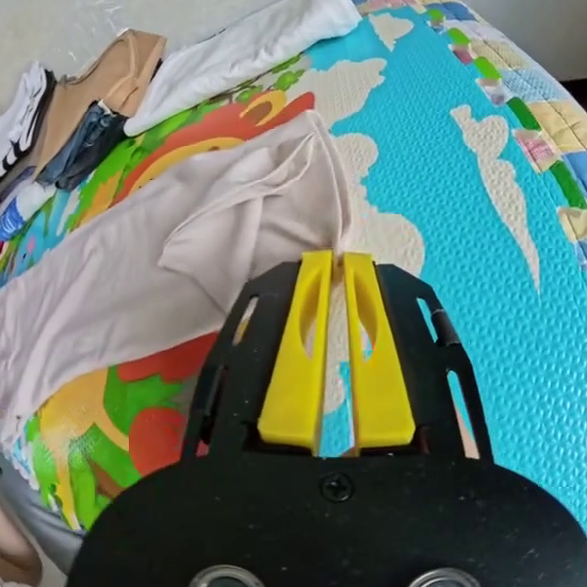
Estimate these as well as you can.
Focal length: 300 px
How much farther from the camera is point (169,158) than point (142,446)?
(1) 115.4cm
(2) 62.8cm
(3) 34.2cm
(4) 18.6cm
4

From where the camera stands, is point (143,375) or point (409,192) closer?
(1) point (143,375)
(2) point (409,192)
2

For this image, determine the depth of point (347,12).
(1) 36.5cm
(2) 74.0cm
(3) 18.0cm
1

